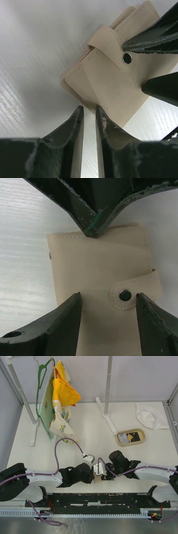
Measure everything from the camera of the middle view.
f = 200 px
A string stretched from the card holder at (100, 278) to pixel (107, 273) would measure 0.7 centimeters.
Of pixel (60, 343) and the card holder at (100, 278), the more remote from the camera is the card holder at (100, 278).
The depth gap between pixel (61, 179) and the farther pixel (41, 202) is 6.5 centimeters.
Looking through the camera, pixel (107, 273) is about 15.1 centimeters away.
